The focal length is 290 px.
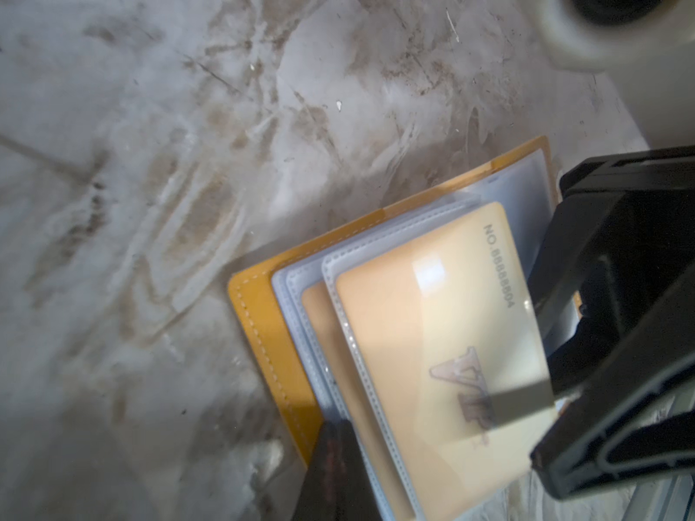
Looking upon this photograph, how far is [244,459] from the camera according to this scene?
83 mm

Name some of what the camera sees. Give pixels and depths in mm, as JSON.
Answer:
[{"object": "gold card", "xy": [421, 337], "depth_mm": 85}]

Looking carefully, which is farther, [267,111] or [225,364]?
[267,111]

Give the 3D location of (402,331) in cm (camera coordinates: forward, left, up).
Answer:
(8.4, -1.6, -1.9)

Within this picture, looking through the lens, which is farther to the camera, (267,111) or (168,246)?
(267,111)

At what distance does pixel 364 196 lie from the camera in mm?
125

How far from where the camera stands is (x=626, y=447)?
0.08 metres

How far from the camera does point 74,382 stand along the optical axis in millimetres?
68

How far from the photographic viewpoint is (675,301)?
0.07 metres

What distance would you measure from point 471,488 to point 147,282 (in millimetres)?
115

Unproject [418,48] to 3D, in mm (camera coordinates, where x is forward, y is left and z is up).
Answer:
(162, -37, 104)

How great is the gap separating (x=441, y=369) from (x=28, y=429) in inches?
4.10

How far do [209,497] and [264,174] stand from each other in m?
0.09

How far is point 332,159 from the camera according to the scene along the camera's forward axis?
12.0 cm

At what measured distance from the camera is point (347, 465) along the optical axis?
0.07 meters

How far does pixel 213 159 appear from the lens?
96 millimetres

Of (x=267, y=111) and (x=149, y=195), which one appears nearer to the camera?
(x=149, y=195)

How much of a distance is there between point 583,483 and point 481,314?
0.151 feet
